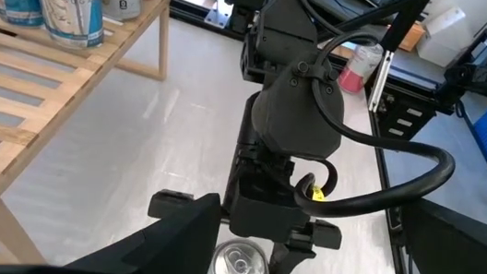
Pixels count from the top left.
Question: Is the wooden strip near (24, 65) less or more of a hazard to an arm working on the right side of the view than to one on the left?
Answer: less

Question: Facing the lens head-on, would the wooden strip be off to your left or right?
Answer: right

